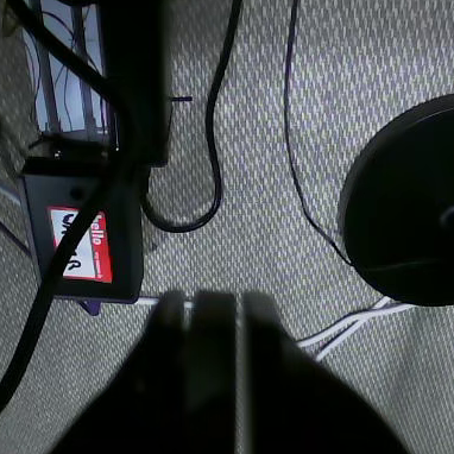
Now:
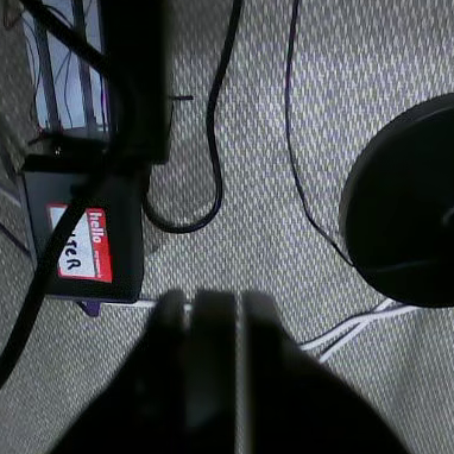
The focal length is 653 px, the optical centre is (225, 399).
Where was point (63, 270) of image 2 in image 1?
[65, 272]
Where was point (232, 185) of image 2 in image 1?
[231, 185]
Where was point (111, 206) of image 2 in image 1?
[111, 208]
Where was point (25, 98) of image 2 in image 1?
[25, 99]
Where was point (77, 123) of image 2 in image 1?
[77, 125]
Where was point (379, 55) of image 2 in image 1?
[378, 57]
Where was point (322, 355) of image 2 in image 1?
[320, 352]
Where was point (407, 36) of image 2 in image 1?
[405, 38]
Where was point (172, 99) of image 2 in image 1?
[171, 100]
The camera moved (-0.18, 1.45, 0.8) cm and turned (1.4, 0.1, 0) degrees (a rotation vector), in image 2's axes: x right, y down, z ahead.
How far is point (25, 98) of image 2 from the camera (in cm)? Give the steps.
In image 1: (25, 99)
Lens distortion: small
Without the rotation = (25, 99) rotated by (-1.4, -0.1, 0) degrees = (26, 118)
Shift in y = 118 - 98 = 20 px
Pixels from centre = 118 - 399 = -281 px
Depth = (focal length * move down - pixels from centre * move ahead) / shift = (653 * 1.45 - (-281) * 0.8) / 20 = (946.85 - (-224.8)) / 20 = 1171.65 / 20 = 58.6 cm
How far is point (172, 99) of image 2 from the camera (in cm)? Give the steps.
In image 1: (171, 100)
Lens distortion: small
Without the rotation = (171, 100) rotated by (-1.4, -0.1, 0) degrees = (170, 119)
Shift in y = 119 - 99 = 20 px
Pixels from centre = 119 - 399 = -280 px
Depth = (focal length * move down - pixels from centre * move ahead) / shift = (653 * 1.45 - (-280) * 0.8) / 20 = (946.85 - (-224)) / 20 = 1170.85 / 20 = 58.5 cm
